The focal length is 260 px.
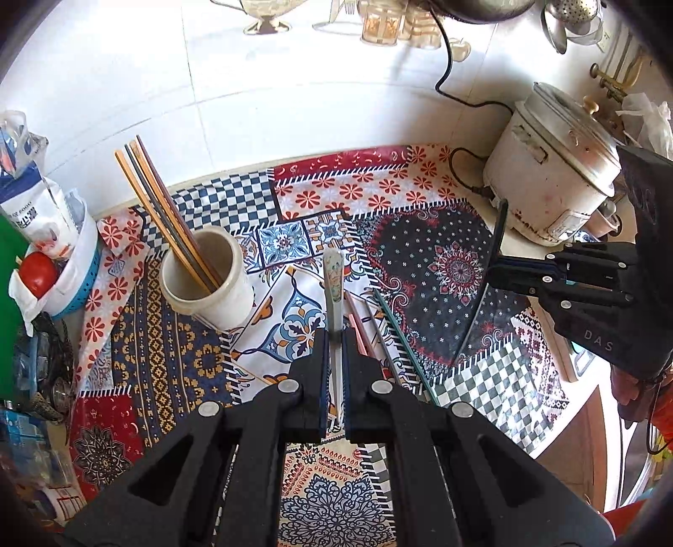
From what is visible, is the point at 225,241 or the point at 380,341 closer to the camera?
the point at 225,241

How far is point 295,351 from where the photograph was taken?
28.8 cm

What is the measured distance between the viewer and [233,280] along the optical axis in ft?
0.737

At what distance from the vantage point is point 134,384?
23.5cm

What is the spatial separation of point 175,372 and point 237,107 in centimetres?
35.0

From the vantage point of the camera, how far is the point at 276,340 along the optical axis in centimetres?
29.3

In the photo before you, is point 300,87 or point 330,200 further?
point 330,200

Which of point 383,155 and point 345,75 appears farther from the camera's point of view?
point 383,155

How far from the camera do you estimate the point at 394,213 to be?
405 millimetres

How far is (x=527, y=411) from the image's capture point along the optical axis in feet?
0.858

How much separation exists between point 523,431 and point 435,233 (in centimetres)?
34.7

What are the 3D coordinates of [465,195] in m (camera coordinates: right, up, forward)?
(0.254, 0.149, 0.453)

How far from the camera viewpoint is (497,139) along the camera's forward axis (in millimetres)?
453

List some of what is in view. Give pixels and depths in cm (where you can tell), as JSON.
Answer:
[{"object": "white cup", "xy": [206, 278], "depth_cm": 25.8}, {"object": "tomato", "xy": [40, 274]}, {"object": "white rice cooker", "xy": [551, 185], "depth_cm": 29.7}, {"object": "patterned tablecloth", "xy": [454, 269], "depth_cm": 36.6}, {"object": "white chopstick", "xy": [333, 278]}]

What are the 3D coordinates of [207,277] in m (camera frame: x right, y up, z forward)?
(-0.142, -0.007, 0.259)

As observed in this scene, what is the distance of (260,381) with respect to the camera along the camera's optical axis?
26.6 centimetres

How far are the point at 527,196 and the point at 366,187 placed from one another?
0.960 feet

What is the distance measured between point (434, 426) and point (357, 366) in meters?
0.037
